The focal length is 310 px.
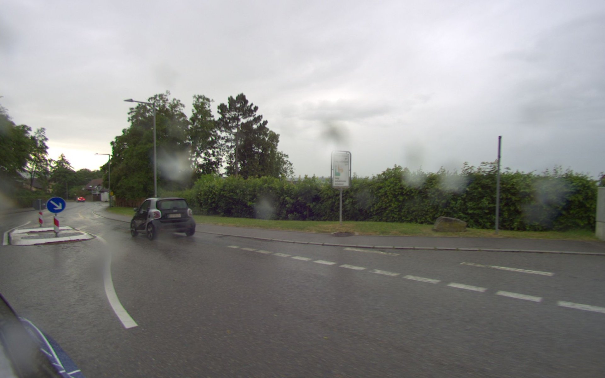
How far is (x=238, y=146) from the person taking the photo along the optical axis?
52.7 m

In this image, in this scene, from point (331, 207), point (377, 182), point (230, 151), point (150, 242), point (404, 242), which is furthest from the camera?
point (230, 151)

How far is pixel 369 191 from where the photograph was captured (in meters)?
15.2

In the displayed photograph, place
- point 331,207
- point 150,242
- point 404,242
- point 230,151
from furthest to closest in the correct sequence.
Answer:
point 230,151, point 331,207, point 150,242, point 404,242

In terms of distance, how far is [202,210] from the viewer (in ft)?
37.1

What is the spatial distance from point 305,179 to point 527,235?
11.1 m

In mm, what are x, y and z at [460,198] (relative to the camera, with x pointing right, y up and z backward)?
(6367, -419, -12288)

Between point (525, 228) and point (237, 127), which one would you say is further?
point (237, 127)

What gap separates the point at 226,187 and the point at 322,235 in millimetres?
15082

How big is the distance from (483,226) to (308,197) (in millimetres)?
8845

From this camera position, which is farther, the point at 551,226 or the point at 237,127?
the point at 237,127

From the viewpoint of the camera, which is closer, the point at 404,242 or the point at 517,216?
the point at 404,242

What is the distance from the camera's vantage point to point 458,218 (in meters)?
12.3

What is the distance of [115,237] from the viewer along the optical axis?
12.6 m

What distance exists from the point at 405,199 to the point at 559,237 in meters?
5.54

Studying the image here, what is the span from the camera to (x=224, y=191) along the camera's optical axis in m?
24.4

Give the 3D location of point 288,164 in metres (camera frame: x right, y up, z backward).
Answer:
(-2.07, 5.03, -69.73)

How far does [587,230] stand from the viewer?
975 cm

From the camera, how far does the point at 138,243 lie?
10.8 metres

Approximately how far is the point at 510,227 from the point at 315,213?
9.57m

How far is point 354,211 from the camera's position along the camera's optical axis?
1579cm

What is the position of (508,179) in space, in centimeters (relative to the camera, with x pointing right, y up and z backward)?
(769, 31, -1149)

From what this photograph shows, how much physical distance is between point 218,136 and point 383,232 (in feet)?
144
